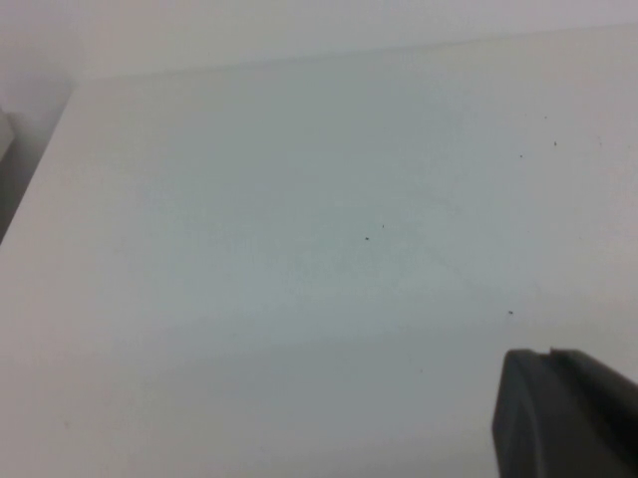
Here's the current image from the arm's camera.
- Now find how far the point at <614, 182> is from the point at <570, 349>.
(a) 9.1 cm (b) 14.3 cm (c) 22.6 cm
- b
- How far off is the point at <454, 293> from the point at <362, 431>?
(a) 9.5 cm (b) 6.0 cm (c) 3.7 cm
- a
- Seen from the camera, which is farther off, the point at <27, 224> or the point at <454, 293>?
(a) the point at <454, 293> (b) the point at <27, 224>
- b
- Straight-line distance, the point at <28, 357> to the point at <328, 177>?
(a) 21.3 cm (b) 7.4 cm (c) 12.6 cm (d) 4.4 cm
- a
- Looking at this photo, is the point at <614, 182> or the point at <362, 431> farther from where the picture was taken?
(a) the point at <614, 182> (b) the point at <362, 431>
- a
- I'm trying to tell which is farther from the camera, the point at <570, 349> or the point at <328, 177>.
(a) the point at <328, 177> (b) the point at <570, 349>
- a
